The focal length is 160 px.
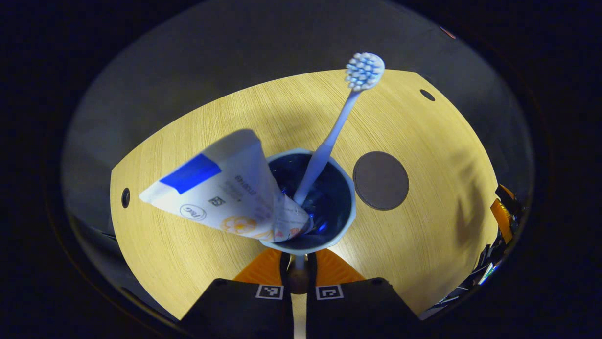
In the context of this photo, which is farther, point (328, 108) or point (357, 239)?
point (328, 108)

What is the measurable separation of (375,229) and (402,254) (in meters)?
0.101

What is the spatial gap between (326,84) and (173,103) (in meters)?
0.324

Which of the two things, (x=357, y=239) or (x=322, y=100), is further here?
(x=322, y=100)

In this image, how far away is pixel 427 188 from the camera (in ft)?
0.872

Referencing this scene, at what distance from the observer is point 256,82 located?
9.66 inches

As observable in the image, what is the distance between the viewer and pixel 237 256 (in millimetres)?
218

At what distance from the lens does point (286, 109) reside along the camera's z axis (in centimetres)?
30.3

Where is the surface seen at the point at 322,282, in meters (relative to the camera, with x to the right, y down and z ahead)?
(0.013, 0.071, 0.066)

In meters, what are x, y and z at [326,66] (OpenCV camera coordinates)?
(0.056, -0.253, 0.267)

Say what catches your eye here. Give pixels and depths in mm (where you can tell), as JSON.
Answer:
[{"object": "toothbrush", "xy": [335, 133]}, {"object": "pale blue cup", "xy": [343, 191]}, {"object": "dark round coaster", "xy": [381, 180]}, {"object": "wooden desktop", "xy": [424, 230], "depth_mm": 231}]

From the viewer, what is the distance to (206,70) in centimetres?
16.2

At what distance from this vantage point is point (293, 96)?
0.303 metres

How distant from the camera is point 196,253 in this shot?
21.2 centimetres

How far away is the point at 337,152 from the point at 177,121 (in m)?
0.343

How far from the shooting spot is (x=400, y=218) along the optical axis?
0.798 ft

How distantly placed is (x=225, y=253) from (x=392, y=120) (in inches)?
19.25

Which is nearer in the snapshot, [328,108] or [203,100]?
[203,100]
